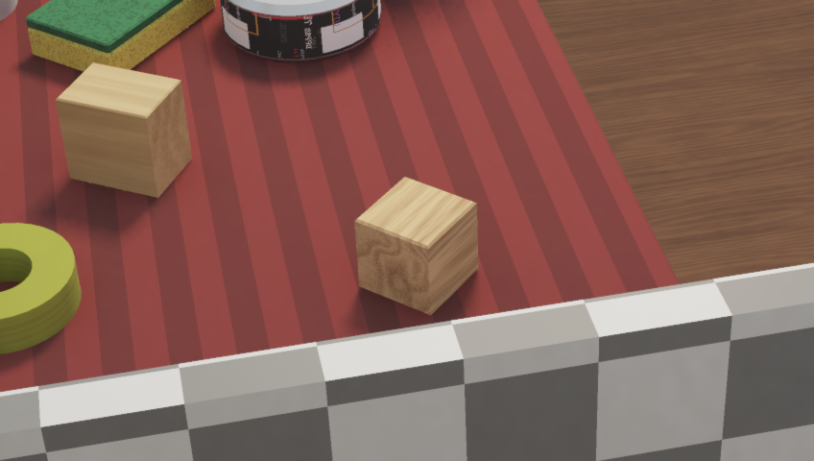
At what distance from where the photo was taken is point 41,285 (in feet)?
2.609

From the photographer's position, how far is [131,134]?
0.857 meters

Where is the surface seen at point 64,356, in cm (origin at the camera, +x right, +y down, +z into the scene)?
(-14.6, 5.4, 78.6)

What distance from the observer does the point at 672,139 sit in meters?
2.048

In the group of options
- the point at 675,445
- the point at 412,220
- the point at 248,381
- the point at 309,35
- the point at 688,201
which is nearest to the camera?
the point at 248,381

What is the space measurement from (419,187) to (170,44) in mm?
236

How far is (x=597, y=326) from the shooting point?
0.616 m

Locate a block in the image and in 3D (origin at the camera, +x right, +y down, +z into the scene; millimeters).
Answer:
(125, 129), at (-131, -47, 856)

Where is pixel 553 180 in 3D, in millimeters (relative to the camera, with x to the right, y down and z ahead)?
(69, -24, 873)

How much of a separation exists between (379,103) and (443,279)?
164mm

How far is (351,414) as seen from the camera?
0.611m

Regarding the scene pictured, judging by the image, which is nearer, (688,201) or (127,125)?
(127,125)

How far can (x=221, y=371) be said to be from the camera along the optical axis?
606 millimetres

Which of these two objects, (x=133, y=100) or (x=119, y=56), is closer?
(x=133, y=100)

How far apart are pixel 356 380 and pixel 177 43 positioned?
0.426 m

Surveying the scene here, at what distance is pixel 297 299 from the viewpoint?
811 millimetres

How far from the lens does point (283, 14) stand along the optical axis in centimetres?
94.5
